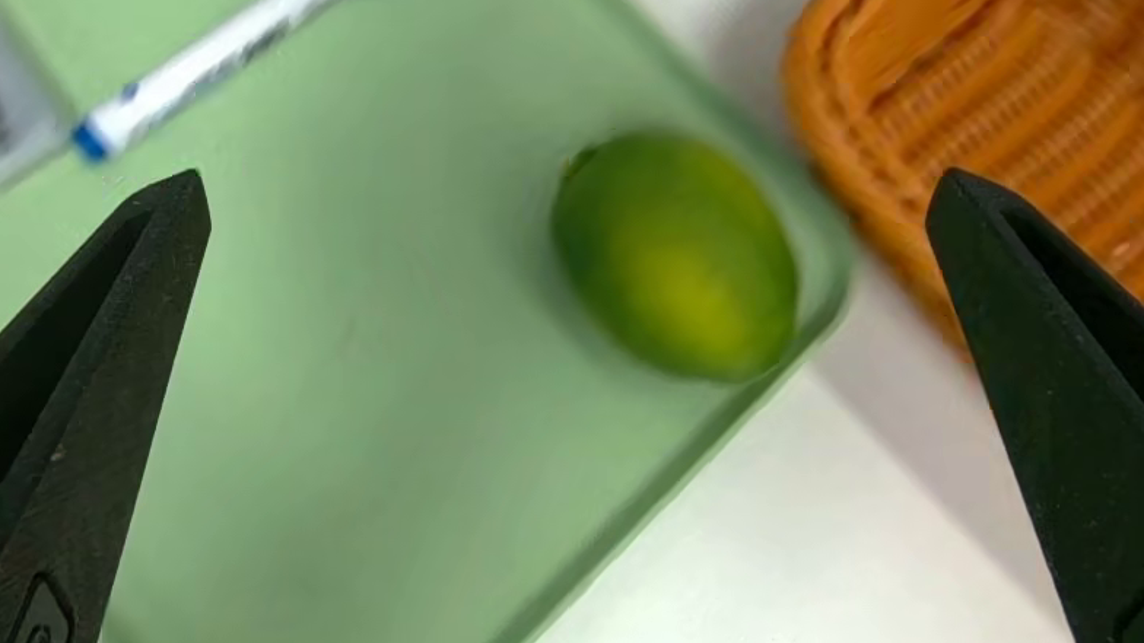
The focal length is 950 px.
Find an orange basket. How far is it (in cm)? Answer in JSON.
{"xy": [1114, 28], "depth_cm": 35.2}
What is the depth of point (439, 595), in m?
0.29
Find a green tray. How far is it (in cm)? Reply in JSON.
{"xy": [420, 451], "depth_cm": 30.2}
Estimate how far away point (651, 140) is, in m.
0.28
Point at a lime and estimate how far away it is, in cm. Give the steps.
Location: (673, 251)
Edge pixels: (617, 137), (739, 380)
Span in pixels = √((739 - 617)² + (380 - 137)²) = 272 px
True span ≈ 8.0 cm
Distance = focal length × true span / span in pixels = 950 × 8.0 / 272 = 27.9 cm
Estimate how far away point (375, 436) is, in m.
0.30
